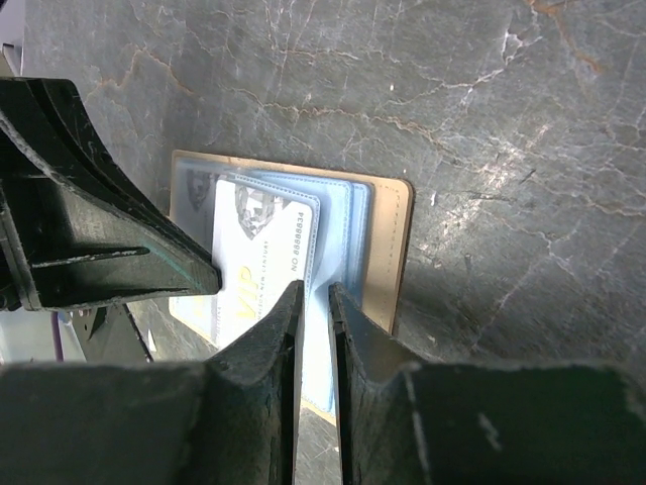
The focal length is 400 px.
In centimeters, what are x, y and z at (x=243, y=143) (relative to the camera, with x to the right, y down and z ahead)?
(-3.8, -4.9, 19.4)

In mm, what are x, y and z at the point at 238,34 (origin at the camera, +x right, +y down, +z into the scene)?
(-40, -101, 189)

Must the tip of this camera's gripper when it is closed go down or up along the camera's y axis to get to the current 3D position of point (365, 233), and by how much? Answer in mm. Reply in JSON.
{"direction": "up", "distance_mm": 21}

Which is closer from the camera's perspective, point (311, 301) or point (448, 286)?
point (448, 286)

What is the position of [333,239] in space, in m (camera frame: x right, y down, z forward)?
(0.005, -0.002, 0.150)

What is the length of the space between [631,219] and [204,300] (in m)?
0.187

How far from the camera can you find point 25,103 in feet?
0.527

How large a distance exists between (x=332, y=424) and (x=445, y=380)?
155 mm

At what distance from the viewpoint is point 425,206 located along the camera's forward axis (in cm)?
13.2

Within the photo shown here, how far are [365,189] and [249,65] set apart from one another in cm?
9.2

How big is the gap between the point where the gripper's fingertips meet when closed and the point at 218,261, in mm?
65

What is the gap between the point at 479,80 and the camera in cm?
11.7

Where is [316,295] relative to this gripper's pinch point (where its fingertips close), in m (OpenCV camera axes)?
(0.000, 0.003, 0.009)

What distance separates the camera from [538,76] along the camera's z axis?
106 mm

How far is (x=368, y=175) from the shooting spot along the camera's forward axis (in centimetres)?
14.6

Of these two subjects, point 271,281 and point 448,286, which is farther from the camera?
point 271,281

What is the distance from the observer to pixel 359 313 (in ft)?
0.356

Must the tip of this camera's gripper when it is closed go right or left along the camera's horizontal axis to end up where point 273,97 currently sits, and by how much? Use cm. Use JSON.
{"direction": "left", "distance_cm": 2.0}

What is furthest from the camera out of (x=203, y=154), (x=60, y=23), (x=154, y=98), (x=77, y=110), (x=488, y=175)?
(x=60, y=23)

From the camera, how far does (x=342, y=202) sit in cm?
14.7

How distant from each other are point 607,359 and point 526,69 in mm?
81

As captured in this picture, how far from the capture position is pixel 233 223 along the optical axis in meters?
0.179

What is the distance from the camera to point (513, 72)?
11.0cm

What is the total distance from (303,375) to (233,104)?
13.4cm

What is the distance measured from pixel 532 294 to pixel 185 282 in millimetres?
147

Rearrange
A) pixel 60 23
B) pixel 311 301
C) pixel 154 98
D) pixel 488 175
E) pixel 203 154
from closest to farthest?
1. pixel 488 175
2. pixel 311 301
3. pixel 203 154
4. pixel 154 98
5. pixel 60 23

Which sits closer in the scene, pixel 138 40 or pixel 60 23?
pixel 138 40
